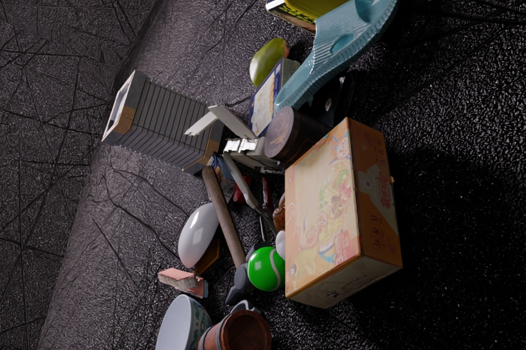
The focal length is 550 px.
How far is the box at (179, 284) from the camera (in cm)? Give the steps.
Opposite edges: (157, 273), (208, 292)
Physical size across the line of sight ≈ 11.0 cm
Size in the image = √((208 − 157)² + (292 − 273)²) = 54 px
Distance = focal length × physical size ÷ size in the image = 550 × 11.0 ÷ 54 = 112.0 cm
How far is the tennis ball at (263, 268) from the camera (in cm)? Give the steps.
Opposite edges: (266, 246), (266, 291)
Physical size across the line of sight ≈ 6.8 cm
Size in the image = 291 − 246 = 45 px
Distance = focal length × physical size ÷ size in the image = 550 × 6.8 ÷ 45 = 83.1 cm
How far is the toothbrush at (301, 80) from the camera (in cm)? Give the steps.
Opposite edges: (308, 55), (309, 106)
Physical size across the line of sight ≈ 9.4 cm
Size in the image = √((309 − 308)² + (106 − 55)²) = 51 px
Distance = focal length × physical size ÷ size in the image = 550 × 9.4 ÷ 51 = 101.4 cm
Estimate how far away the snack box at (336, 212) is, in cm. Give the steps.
Opposite edges: (342, 121), (344, 299)
Physical size across the line of sight ≈ 22.6 cm
Size in the image = √((344 − 342)² + (299 − 121)²) = 178 px
Distance = focal length × physical size ÷ size in the image = 550 × 22.6 ÷ 178 = 69.8 cm
